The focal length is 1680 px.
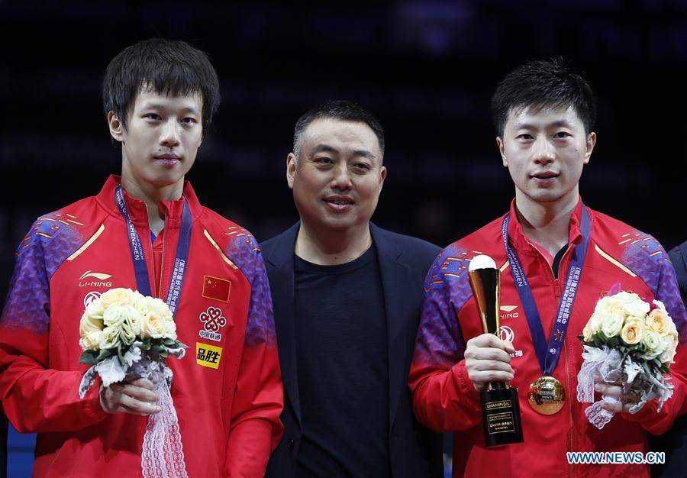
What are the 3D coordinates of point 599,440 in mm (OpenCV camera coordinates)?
(805, 633, 5293)

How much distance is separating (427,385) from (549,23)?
7.67 meters

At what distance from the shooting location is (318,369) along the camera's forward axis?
5.88 metres

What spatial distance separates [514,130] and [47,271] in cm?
176

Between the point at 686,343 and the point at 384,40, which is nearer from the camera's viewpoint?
the point at 686,343

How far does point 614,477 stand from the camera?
5.24 meters

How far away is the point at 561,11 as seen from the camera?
42.2 ft

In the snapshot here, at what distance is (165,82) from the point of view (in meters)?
5.33

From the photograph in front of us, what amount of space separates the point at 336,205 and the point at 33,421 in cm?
168

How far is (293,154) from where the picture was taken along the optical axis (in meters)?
6.44

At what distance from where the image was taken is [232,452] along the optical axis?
5133 mm

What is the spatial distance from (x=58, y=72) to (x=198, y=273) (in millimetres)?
6777

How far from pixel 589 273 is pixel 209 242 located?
4.17ft

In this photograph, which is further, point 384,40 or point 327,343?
point 384,40

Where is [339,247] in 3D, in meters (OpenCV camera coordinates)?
(-0.02, 0.03, 6.24)

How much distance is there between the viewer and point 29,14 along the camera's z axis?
11984mm

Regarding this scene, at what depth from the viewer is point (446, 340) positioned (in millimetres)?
5715

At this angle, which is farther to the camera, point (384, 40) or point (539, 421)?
point (384, 40)

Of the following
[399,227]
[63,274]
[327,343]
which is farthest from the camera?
[399,227]

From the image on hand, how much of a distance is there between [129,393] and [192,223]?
3.48ft

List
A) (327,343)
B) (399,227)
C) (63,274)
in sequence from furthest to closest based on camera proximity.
(399,227)
(327,343)
(63,274)

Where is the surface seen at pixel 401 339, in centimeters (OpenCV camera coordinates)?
(20, 35, 590)

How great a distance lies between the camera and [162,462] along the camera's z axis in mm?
4754
